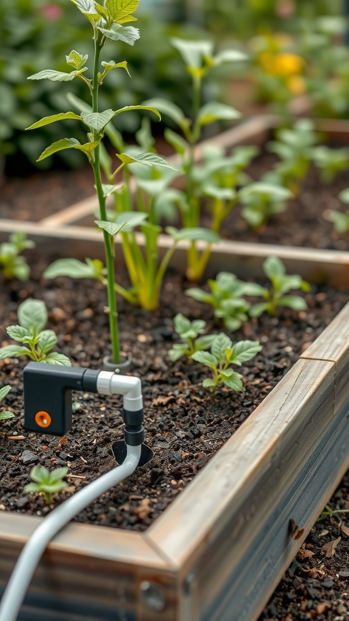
### I want to know how far the green sprout near edge located at (46, 481) is from the camera. In centimetres, please.
118 centimetres

### I want to know how far the green plant stem located at (103, 217) is from the camera. In centimetres, please.
136 centimetres

### I want to know how far the white pipe elbow is from the camera. In centimetres, please.
123 centimetres

